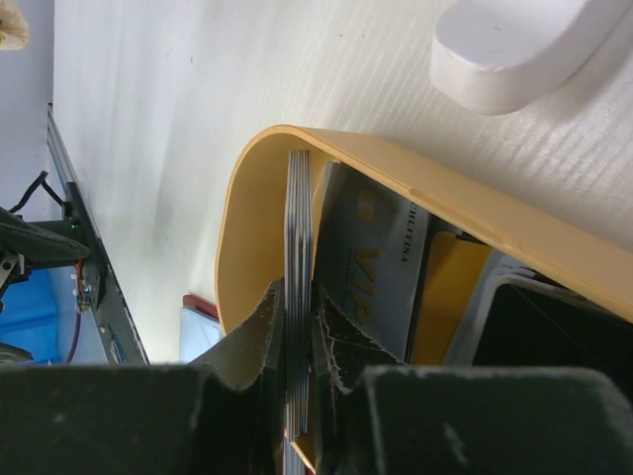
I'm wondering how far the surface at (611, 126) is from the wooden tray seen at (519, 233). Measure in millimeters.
41 mm
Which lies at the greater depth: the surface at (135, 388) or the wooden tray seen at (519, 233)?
the wooden tray seen at (519, 233)
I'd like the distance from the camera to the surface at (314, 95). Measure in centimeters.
19.0 cm
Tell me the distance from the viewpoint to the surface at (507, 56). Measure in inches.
3.9 in
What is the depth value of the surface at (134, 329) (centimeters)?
43.7 cm
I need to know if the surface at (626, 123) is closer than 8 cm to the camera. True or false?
false
